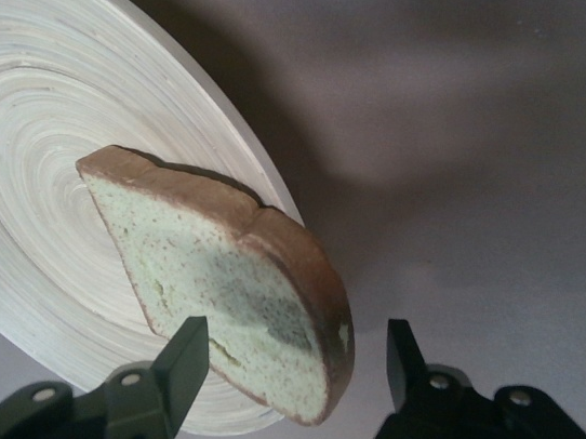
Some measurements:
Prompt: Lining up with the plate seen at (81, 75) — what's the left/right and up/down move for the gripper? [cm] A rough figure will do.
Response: Left by 10 centimetres, up by 11 centimetres

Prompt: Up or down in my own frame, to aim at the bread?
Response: Up

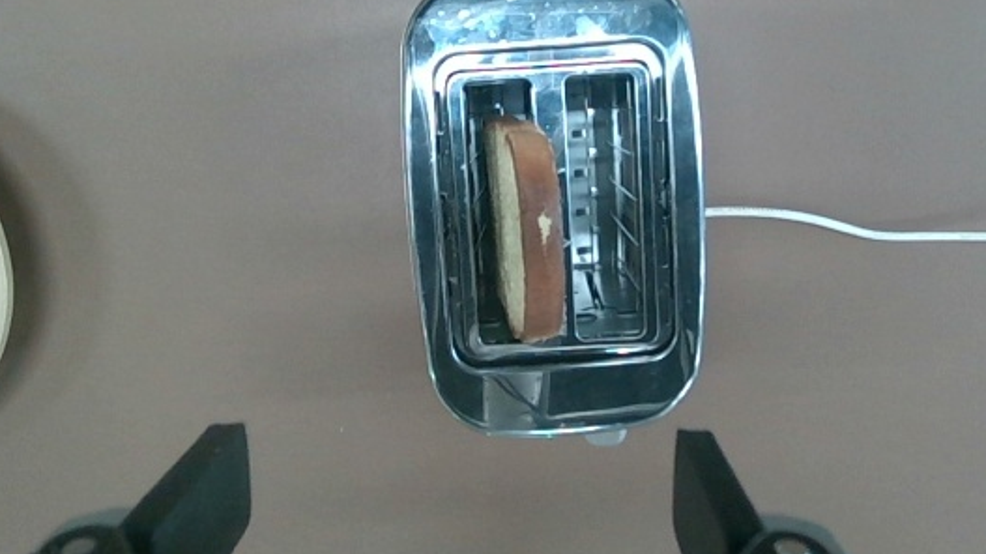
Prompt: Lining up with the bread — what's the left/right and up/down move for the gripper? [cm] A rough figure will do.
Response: Right by 1 centimetre, up by 4 centimetres

